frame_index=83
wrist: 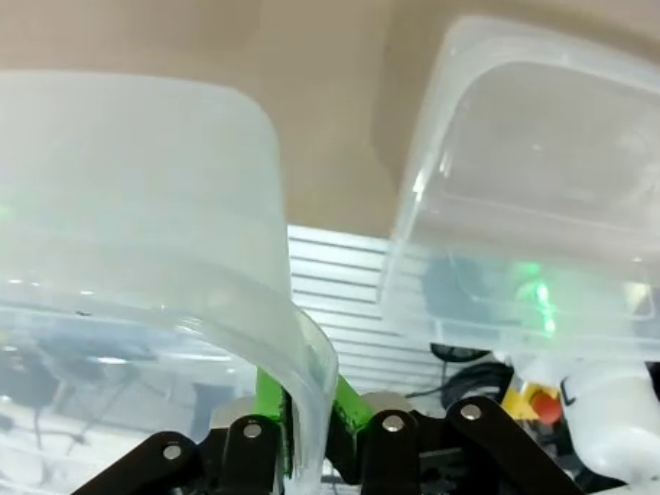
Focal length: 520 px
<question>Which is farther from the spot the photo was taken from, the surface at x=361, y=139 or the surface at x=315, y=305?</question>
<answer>the surface at x=315, y=305</answer>
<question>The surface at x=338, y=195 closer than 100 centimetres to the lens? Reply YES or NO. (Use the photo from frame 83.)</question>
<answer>YES</answer>
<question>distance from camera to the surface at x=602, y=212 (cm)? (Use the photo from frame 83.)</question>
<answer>39.2 centimetres</answer>
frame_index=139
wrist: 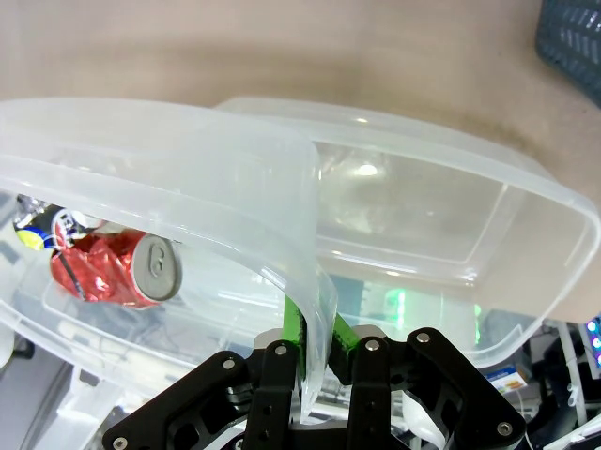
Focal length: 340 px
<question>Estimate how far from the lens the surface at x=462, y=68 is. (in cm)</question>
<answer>21.6 centimetres</answer>
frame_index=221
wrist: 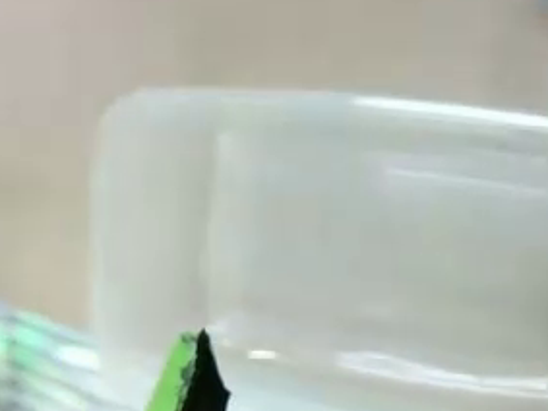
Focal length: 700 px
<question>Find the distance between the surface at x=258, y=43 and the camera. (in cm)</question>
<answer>49.1 centimetres</answer>
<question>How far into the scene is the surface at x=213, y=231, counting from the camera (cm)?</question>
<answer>51.9 centimetres</answer>
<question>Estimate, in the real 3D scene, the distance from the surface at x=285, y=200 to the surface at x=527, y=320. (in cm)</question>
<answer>18.3 centimetres</answer>
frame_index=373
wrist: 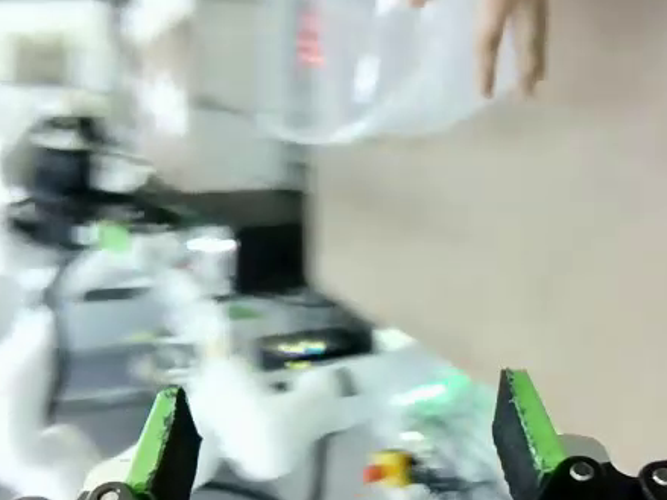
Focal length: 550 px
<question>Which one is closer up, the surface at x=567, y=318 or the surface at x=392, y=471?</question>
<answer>the surface at x=567, y=318</answer>
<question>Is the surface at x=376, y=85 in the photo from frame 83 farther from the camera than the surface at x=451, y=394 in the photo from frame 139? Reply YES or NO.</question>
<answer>YES</answer>
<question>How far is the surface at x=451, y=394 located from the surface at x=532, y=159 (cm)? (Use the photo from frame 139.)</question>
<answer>24.6 centimetres</answer>
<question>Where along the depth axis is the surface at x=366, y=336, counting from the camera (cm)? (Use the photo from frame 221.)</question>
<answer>46.9 centimetres</answer>
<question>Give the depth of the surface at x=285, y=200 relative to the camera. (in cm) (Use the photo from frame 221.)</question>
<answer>48.9 centimetres</answer>
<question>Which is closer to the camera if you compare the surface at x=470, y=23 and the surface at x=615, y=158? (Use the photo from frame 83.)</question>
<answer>the surface at x=470, y=23</answer>
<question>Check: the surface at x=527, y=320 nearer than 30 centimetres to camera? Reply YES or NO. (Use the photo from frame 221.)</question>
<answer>NO</answer>
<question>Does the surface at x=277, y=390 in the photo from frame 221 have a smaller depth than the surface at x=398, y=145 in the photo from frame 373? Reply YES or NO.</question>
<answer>YES</answer>
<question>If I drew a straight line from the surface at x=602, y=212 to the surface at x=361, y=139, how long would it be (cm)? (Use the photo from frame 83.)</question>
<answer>21.2 centimetres</answer>
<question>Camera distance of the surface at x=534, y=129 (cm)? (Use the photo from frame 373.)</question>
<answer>54.5 centimetres</answer>
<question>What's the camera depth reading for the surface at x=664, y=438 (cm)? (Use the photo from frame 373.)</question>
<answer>42.2 centimetres</answer>
